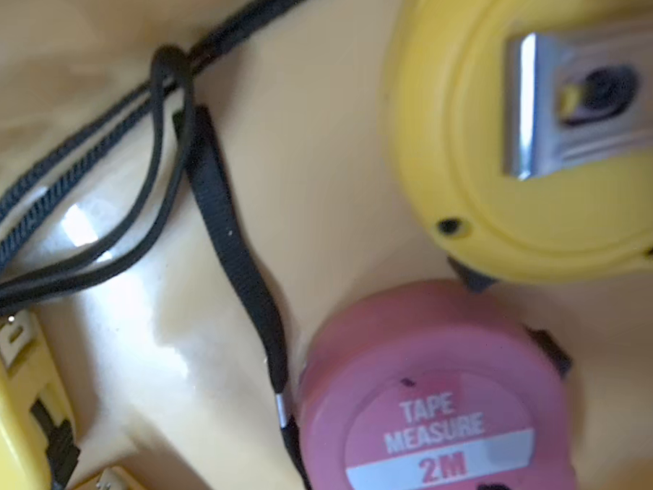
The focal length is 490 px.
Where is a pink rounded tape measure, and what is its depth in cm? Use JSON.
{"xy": [437, 420], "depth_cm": 10.3}
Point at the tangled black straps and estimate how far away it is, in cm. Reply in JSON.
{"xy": [72, 186], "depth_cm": 10.4}
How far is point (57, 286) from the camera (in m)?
0.115
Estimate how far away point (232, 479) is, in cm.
13.8
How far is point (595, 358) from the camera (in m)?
0.120
